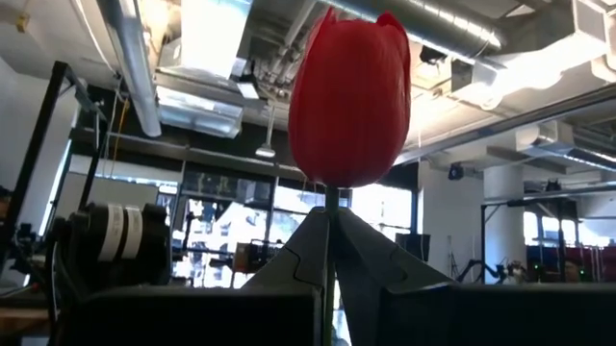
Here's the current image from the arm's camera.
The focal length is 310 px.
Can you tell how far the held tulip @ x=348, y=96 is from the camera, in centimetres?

about 9.1 centimetres

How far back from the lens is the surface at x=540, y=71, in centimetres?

about 230.7 centimetres

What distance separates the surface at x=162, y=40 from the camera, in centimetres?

about 313.9 centimetres

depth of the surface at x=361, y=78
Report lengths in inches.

about 3.5 inches

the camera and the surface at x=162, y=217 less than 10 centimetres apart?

nope

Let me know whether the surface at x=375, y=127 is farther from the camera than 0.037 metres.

yep

